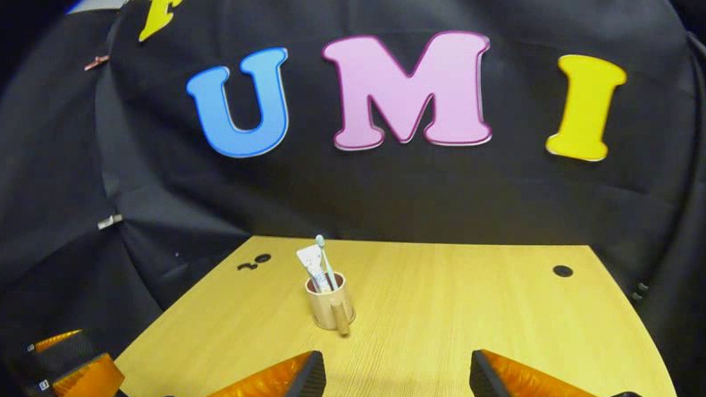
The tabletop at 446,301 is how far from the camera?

I'd estimate 60.4 centimeters.

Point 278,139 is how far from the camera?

I'd estimate 70.0 centimeters.

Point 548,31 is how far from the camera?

I'd estimate 41.7 centimeters.

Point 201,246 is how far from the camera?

I'd estimate 87.6 centimeters.

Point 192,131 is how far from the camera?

I'd estimate 73.5 centimeters.

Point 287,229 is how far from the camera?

I'd estimate 84.7 centimeters.

